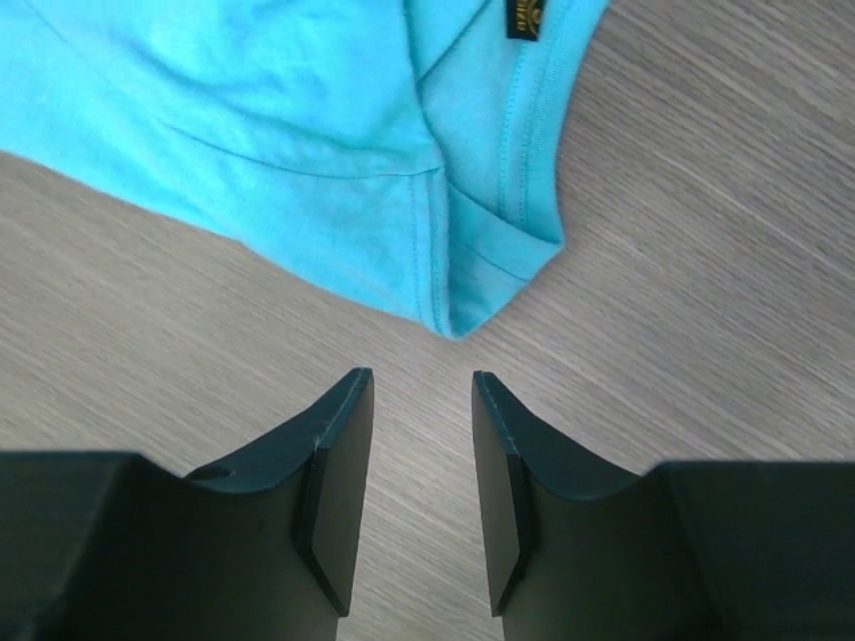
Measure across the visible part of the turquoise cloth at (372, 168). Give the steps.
True size ≈ 20.7 cm
Endpoints: (52, 168), (553, 168)
Size in pixels = 553 - 52 = 501 px
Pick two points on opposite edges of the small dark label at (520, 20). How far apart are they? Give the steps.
True size ≈ 1.2 cm
Endpoints: (506, 20), (540, 20)
Size in pixels = 540 - 506 = 34 px
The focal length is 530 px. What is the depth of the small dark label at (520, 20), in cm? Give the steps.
Distance from the camera = focal length * true size / size in pixels = 530 * 1.2 / 34 = 18.7 cm
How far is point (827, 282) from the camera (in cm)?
20.5
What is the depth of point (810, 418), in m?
0.222
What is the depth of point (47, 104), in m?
0.212
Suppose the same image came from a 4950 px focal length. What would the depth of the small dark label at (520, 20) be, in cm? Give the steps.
Distance from the camera = focal length * true size / size in pixels = 4950 * 1.2 / 34 = 174.7 cm
